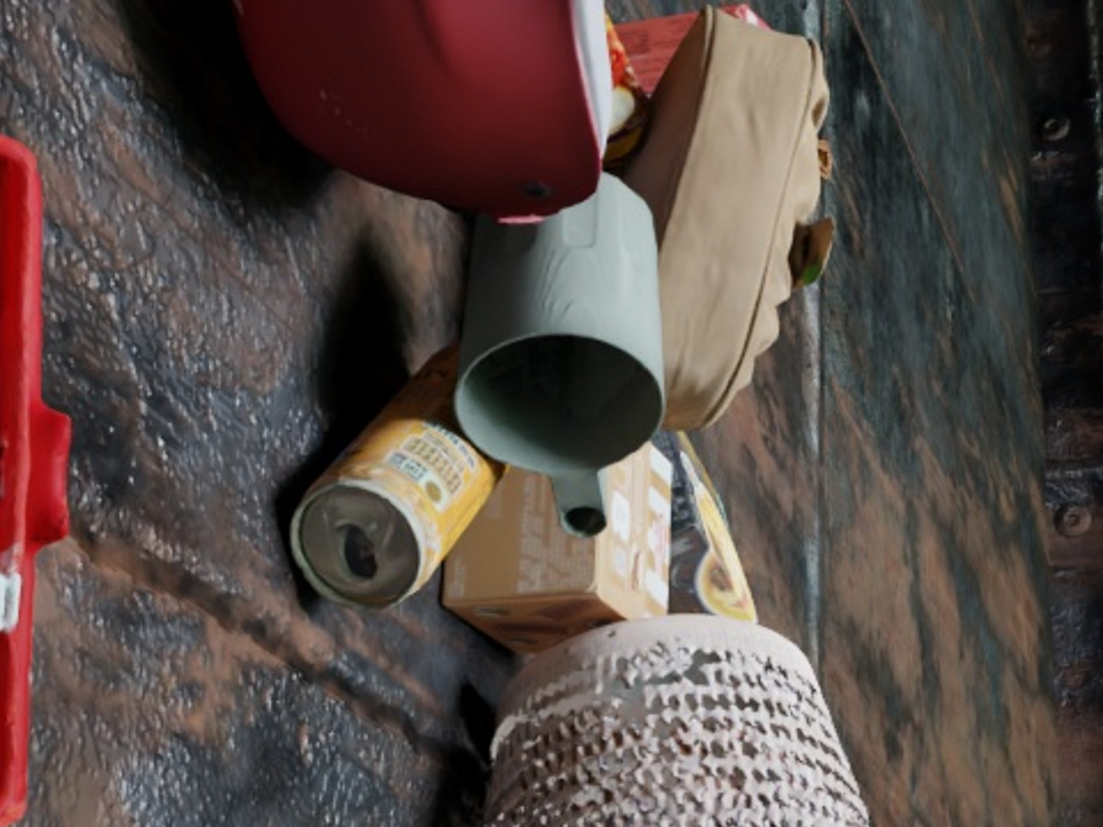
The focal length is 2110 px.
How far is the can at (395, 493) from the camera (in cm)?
86.7
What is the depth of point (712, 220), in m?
0.979
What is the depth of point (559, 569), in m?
0.947
